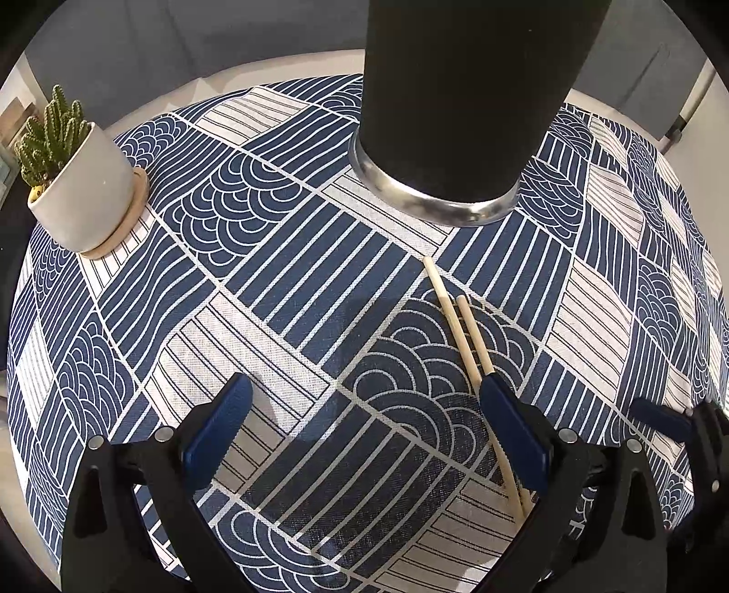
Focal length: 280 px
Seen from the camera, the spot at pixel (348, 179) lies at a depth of 0.16 m.
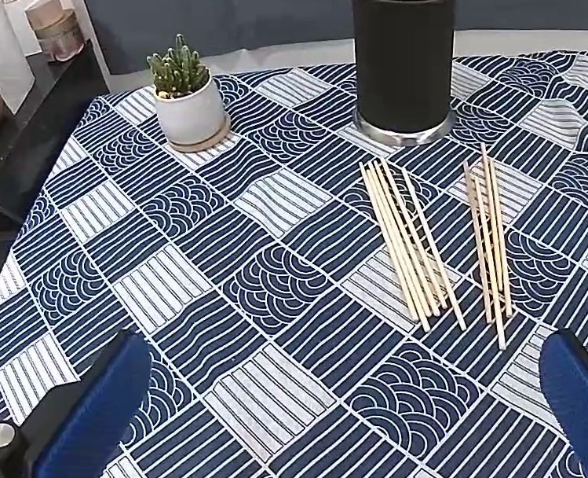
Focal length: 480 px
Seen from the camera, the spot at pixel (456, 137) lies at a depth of 0.50 m.
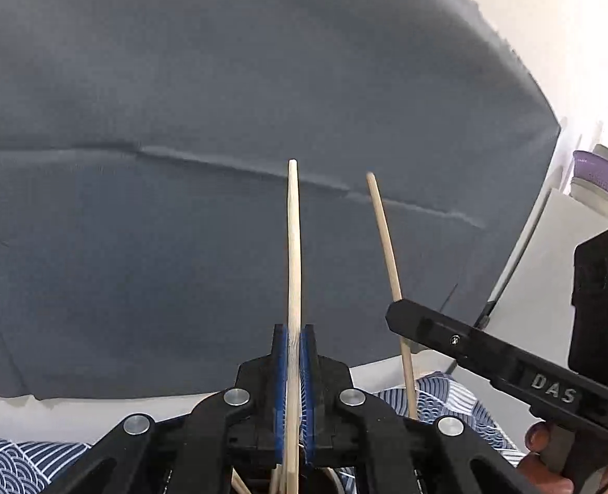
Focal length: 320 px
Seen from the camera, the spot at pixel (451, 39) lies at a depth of 0.29 m.
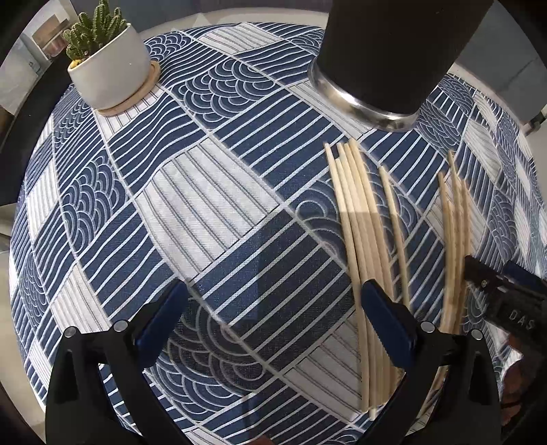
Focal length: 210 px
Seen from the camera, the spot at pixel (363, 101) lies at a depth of 0.13 m.
